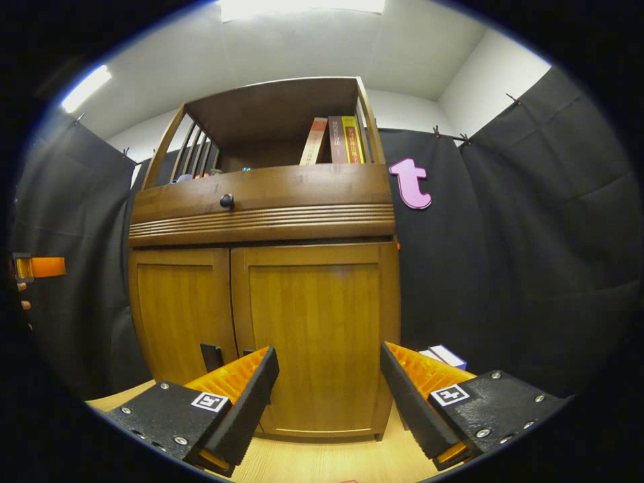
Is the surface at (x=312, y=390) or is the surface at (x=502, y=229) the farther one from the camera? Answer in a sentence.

Checking the surface at (x=312, y=390) against the surface at (x=502, y=229), the farther from the camera turns out to be the surface at (x=502, y=229).

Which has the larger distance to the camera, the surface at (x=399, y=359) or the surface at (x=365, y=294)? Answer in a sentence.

In terms of distance to the camera, between the surface at (x=399, y=359) and the surface at (x=365, y=294) the larger belongs to the surface at (x=365, y=294).

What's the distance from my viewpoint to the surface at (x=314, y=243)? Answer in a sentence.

The range from the camera to the surface at (x=314, y=243) is 36.2 cm.

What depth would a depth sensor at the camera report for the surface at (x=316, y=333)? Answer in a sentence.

In this image, the depth of the surface at (x=316, y=333) is roughly 33.8 cm.

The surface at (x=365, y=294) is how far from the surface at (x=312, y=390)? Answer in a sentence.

The real-world distance between the surface at (x=312, y=390) and the surface at (x=365, y=294) is approximately 24.4 cm.

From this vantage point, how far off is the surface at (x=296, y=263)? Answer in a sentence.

The surface at (x=296, y=263) appears at a camera distance of 35.2 cm.

